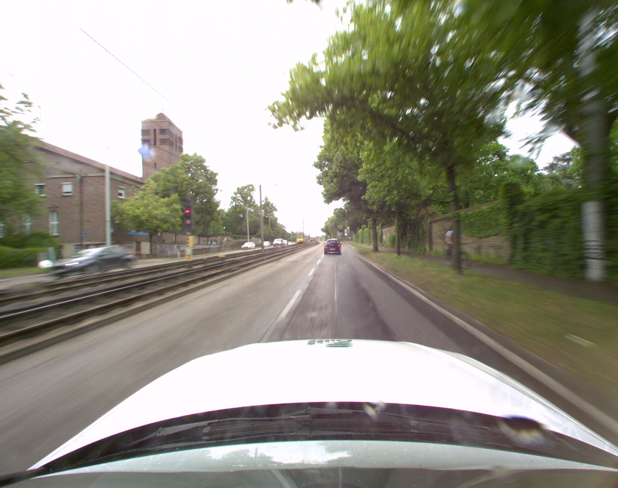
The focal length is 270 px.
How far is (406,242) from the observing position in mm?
24409

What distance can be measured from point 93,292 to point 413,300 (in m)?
9.33

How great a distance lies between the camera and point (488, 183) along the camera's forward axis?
3067cm

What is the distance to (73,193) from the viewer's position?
1285 inches

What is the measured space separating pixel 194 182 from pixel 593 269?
45432 millimetres

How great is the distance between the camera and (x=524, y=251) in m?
9.06

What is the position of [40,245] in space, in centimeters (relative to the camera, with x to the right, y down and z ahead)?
(-2175, 13, 2380)

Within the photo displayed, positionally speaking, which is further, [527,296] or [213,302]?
[213,302]

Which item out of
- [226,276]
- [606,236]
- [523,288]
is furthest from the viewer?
[226,276]

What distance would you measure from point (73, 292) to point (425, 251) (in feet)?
59.6

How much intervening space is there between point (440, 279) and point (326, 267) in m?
6.64

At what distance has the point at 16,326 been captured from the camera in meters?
5.85

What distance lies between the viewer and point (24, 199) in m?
21.9

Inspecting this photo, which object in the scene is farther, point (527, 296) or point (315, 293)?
point (315, 293)

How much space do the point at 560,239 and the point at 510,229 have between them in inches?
92.9

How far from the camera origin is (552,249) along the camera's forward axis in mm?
7625

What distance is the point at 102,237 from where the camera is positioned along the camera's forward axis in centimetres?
3241

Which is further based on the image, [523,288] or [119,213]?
[119,213]

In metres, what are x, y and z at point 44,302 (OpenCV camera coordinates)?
(-6.63, 1.44, 7.41)

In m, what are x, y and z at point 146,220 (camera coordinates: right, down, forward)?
(-17.89, -2.60, 31.60)

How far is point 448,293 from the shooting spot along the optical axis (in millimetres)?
6068

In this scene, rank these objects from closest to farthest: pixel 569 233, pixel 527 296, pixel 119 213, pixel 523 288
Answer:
pixel 527 296 < pixel 523 288 < pixel 569 233 < pixel 119 213

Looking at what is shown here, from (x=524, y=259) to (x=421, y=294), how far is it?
212 inches
